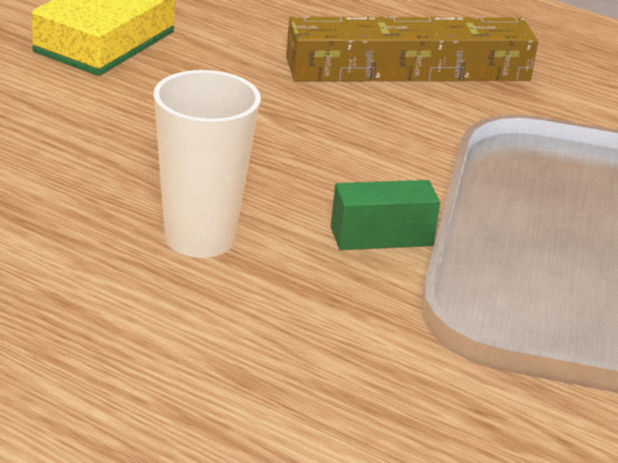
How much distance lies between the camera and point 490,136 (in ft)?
3.707

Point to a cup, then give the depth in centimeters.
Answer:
(204, 157), 91.9 centimeters

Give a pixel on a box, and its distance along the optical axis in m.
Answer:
(410,49), 1.184 m

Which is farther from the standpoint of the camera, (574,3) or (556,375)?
(574,3)

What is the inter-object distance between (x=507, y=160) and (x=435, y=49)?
0.444 feet

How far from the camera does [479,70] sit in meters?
1.206

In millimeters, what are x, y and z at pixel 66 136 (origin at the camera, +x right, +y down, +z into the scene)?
(-177, -69, 1083)

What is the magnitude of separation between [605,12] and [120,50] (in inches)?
71.85

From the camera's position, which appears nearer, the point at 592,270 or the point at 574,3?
the point at 592,270

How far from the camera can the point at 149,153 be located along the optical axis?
3.521 feet

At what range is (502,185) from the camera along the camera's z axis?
1.071m

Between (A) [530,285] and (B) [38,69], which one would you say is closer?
(A) [530,285]

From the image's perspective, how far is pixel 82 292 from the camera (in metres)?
0.927

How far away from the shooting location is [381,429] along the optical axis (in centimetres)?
84.2

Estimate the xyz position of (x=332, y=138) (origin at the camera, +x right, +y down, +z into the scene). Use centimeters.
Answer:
(1.8, -7.0, 111.4)

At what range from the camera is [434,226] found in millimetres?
993

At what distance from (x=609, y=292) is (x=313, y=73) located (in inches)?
13.01

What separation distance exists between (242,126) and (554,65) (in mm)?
419

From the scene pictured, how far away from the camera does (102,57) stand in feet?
3.798
